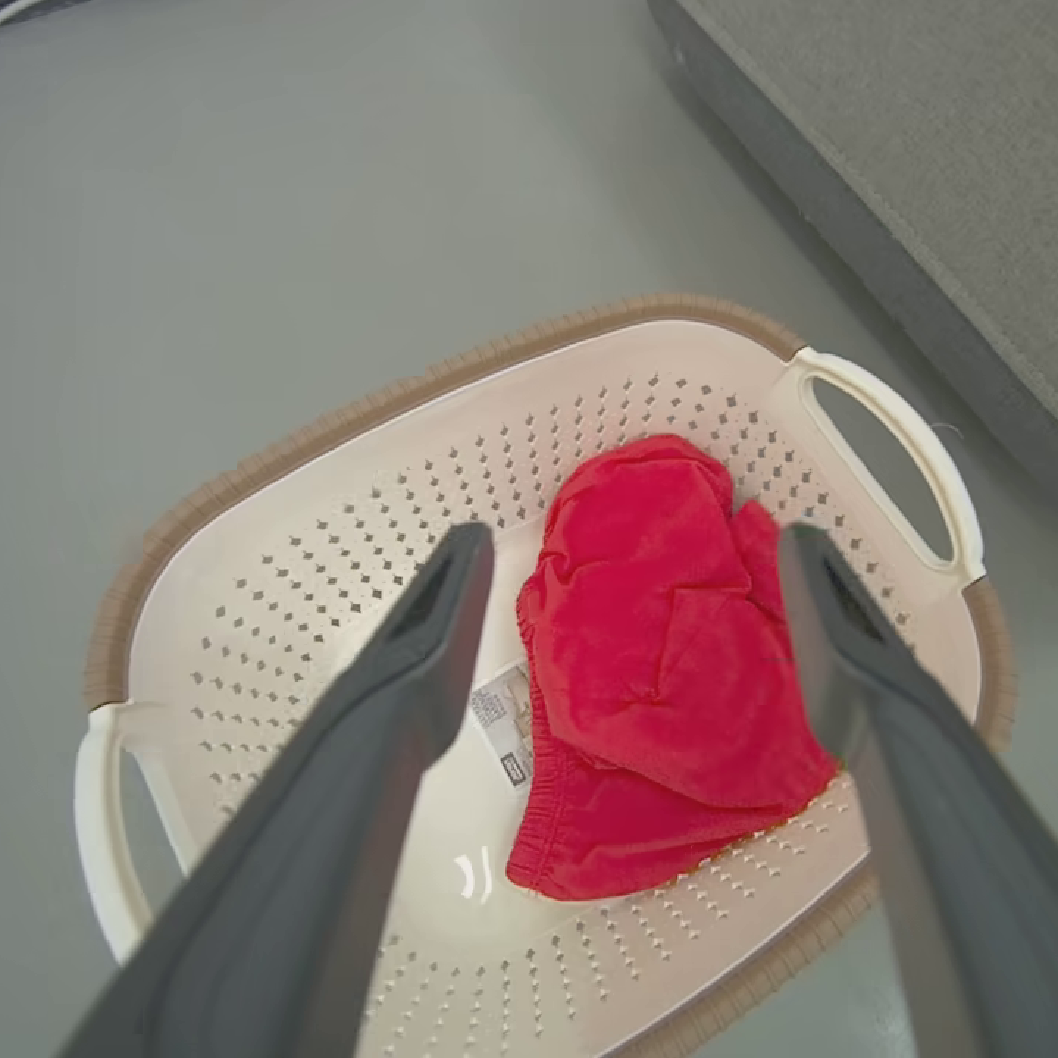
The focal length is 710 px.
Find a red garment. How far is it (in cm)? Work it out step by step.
Pixel: (681, 761)
Edge pixels: (584, 464), (683, 869)
Size in pixels = sqrt((683 - 584)^2 + (869 - 464)^2) = 417 px
Actual size ≈ 17.8 cm
Distance = focal length * actual size / size in pixels = 710 * 17.8 / 417 = 30.3 cm
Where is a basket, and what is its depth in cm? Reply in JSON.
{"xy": [517, 974], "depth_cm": 28.0}
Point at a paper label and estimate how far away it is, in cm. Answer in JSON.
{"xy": [498, 700], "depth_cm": 34.3}
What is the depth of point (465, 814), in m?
0.334
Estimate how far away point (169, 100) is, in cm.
46.2
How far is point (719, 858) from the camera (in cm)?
28.8
